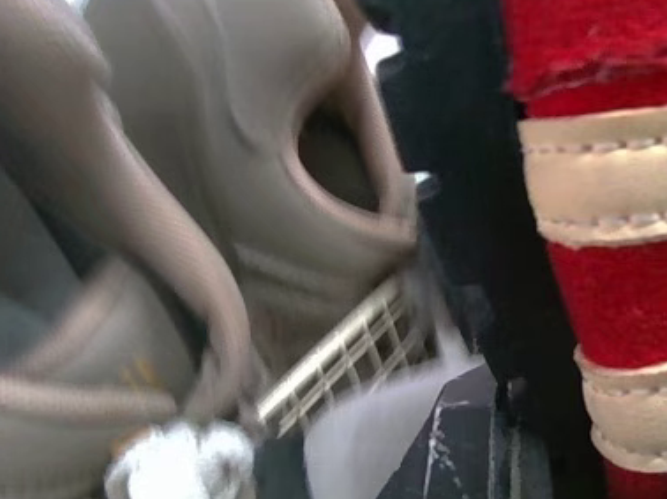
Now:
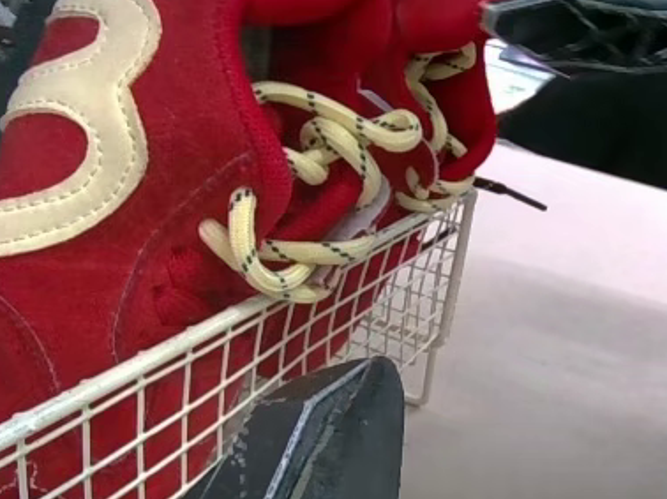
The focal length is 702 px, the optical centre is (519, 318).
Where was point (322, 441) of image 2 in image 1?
on the gripper
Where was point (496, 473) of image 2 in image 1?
out of view
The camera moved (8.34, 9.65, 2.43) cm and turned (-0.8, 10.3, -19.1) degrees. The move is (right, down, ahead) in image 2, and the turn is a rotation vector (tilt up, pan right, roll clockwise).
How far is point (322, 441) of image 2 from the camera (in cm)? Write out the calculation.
Match in image 1: it moves with the camera, so can't triangulate
Depth by eye ≈ 7.0 cm
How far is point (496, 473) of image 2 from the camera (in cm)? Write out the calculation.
Match in image 1: out of view, so can't triangulate
Depth by eye ≈ 28.0 cm
